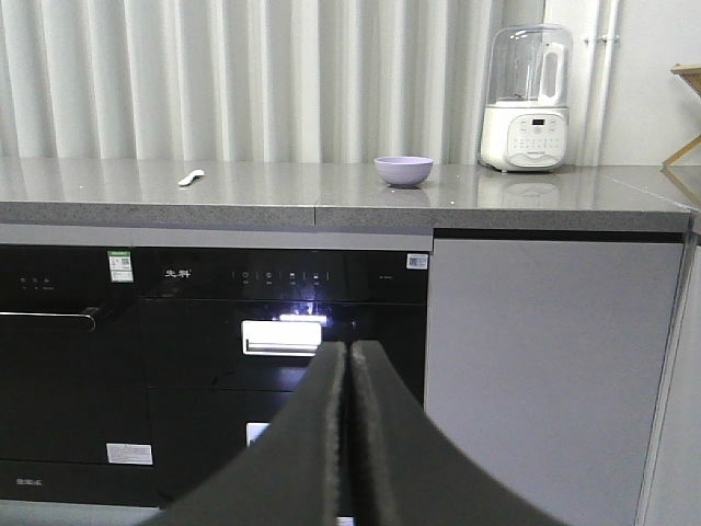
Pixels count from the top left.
The appliance at [527, 112] is roughly 0.22m across.
When the appliance at [527, 112] and the bowl at [398, 170] are compared by camera distance, the farther is the appliance.
At full length, the appliance at [527, 112] measures close to 0.36m.
